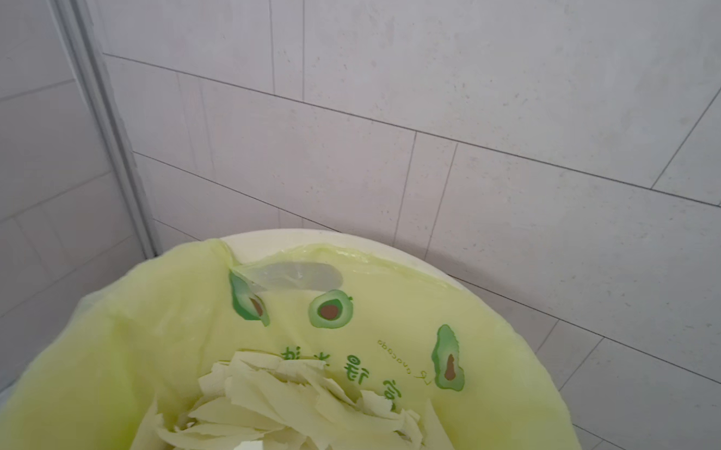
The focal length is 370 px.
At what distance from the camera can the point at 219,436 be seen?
23.4 centimetres

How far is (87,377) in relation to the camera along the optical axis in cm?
17.1

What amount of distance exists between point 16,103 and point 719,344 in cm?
74.8

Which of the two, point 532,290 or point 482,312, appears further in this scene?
point 532,290

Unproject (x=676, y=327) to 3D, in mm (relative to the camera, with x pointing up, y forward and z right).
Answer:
(-80, 327, 248)

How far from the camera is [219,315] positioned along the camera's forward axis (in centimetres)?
26.9

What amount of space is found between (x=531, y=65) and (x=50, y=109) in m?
0.554

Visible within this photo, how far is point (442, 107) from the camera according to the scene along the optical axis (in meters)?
0.319

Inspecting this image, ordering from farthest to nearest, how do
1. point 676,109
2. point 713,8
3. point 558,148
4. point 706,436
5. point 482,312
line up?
point 706,436 → point 558,148 → point 676,109 → point 713,8 → point 482,312

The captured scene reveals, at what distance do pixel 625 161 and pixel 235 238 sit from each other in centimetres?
27.5

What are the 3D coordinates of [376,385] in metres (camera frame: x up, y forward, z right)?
(-0.124, 0.292, 0.012)

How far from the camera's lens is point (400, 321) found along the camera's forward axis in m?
0.261

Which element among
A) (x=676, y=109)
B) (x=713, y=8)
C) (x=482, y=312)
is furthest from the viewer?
(x=676, y=109)

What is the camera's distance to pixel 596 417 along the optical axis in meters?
0.394

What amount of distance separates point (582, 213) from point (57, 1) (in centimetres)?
59.9

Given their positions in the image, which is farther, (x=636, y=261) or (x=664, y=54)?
(x=636, y=261)

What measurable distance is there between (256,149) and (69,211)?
0.338m

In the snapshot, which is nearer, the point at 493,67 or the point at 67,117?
the point at 493,67

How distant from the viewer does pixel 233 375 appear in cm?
28.0

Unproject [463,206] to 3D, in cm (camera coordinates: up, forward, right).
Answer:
(1.2, 34.8, 8.7)

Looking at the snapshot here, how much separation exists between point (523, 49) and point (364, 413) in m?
0.273

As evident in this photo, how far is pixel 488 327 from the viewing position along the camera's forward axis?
21.8cm

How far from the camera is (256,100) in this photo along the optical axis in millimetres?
383
